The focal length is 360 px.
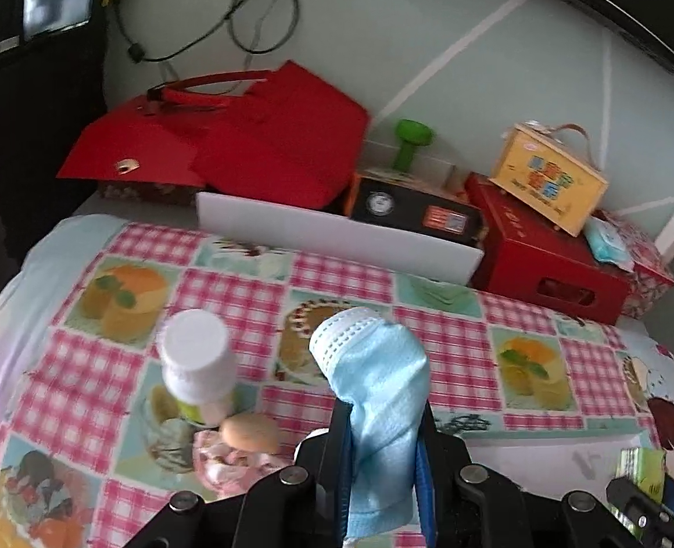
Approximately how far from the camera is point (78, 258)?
0.373 m

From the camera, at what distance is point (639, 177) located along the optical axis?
612 mm

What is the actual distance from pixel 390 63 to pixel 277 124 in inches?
11.57

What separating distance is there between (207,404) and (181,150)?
407 mm

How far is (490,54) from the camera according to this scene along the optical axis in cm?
54.3

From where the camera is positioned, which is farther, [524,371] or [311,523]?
[524,371]

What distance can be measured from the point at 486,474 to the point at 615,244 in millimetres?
693

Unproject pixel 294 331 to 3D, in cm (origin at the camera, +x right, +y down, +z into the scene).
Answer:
(-4.4, 5.8, 36.1)

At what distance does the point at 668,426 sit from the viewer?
32.1cm

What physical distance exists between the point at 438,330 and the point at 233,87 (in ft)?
1.821

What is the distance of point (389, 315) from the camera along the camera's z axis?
39.5 cm

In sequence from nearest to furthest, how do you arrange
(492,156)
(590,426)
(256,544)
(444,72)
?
(256,544), (590,426), (444,72), (492,156)

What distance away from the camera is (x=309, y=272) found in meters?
0.422

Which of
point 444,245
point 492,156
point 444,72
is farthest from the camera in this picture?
point 492,156

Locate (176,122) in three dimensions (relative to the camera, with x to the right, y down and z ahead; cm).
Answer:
(-27.0, -25.7, 51.5)

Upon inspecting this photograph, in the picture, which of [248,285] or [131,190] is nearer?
[248,285]

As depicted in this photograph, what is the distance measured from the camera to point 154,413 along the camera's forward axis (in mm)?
270

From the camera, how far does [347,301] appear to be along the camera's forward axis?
399mm

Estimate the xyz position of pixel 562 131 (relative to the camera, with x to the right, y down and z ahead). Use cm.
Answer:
(44.3, -30.9, 58.0)

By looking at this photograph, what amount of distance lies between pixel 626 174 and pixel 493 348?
643mm

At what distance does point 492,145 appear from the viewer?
0.661 m

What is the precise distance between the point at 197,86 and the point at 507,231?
0.608 meters

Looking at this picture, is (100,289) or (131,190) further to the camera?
(131,190)
